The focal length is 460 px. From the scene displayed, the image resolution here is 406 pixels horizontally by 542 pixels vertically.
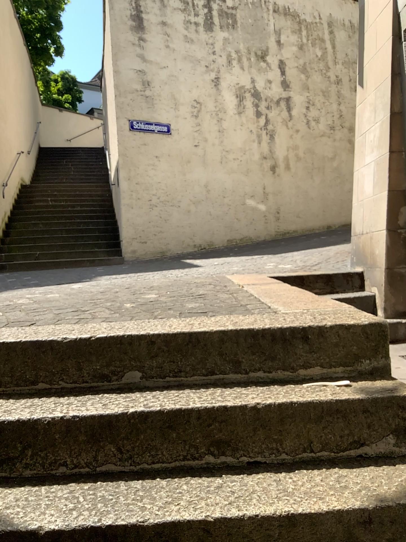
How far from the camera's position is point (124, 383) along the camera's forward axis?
162cm

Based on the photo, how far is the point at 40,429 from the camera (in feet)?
4.45

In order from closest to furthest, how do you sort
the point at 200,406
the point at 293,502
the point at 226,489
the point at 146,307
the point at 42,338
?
the point at 293,502 → the point at 226,489 → the point at 200,406 → the point at 42,338 → the point at 146,307

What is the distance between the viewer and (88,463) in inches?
53.5

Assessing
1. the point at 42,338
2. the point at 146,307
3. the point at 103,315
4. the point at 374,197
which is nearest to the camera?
the point at 42,338

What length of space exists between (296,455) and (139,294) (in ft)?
4.75

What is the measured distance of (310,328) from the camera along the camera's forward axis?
1.62 metres

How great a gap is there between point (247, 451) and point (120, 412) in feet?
1.32

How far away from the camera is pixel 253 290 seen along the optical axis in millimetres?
2471

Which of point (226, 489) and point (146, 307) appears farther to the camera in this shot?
point (146, 307)

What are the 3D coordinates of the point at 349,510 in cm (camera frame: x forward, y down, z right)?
(112, 59, 36)

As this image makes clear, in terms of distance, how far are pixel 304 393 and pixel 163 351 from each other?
506 mm

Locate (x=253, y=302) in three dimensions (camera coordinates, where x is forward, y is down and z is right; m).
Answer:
(2.16, 0.16, 0.24)

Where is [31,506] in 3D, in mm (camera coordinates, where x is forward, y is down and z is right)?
(1193, 620, -451)

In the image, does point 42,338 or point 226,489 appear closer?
point 226,489

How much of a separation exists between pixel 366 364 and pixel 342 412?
31cm

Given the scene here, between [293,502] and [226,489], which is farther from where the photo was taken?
[226,489]

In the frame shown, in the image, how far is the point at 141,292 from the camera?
8.77 feet

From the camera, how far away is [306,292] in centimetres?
227

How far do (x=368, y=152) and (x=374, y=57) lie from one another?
73 centimetres

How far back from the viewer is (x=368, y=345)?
5.32ft

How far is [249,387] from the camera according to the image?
1532 mm

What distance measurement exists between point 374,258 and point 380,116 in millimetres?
1126
